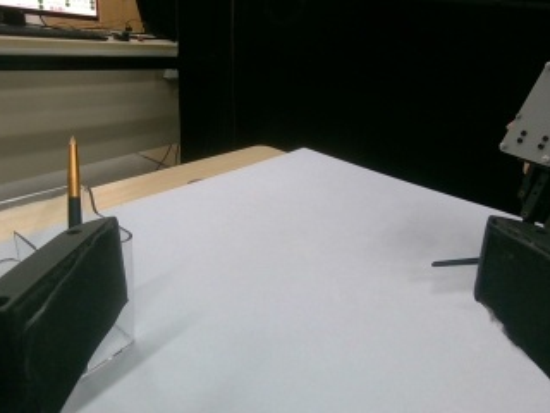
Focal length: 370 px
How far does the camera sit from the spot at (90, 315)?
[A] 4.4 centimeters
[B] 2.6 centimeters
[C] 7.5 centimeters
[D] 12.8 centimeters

C

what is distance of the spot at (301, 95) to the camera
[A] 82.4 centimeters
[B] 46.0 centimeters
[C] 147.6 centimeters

C

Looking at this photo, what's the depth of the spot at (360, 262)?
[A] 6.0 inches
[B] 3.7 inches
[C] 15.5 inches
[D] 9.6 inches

C

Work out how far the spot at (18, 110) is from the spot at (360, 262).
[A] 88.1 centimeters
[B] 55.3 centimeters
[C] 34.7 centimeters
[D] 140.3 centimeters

D

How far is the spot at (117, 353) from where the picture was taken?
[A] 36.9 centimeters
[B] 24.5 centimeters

B

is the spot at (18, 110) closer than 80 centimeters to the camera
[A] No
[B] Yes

A

